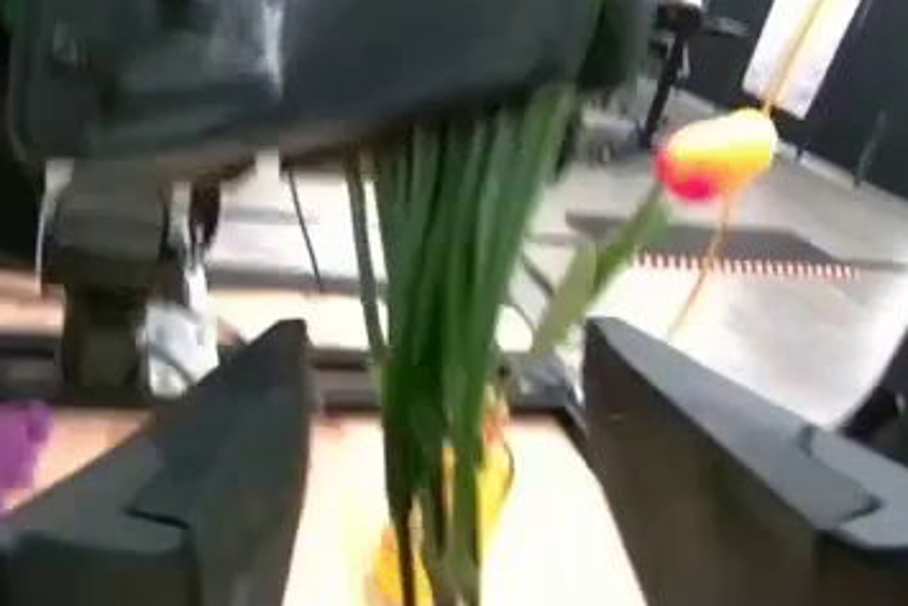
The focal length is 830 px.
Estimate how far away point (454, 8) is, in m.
0.091
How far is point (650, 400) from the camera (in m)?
0.084
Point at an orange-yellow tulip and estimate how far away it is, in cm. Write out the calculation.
Position in the image: (714, 157)
Edge pixels: (658, 175), (775, 141)
Size in pixels = sqrt((775 - 658)^2 + (175 - 141)^2) = 122 px
True size ≈ 4.7 cm
Distance = focal length * true size / size in pixels = 830 * 4.7 / 122 = 32.0 cm
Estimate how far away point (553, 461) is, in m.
0.646
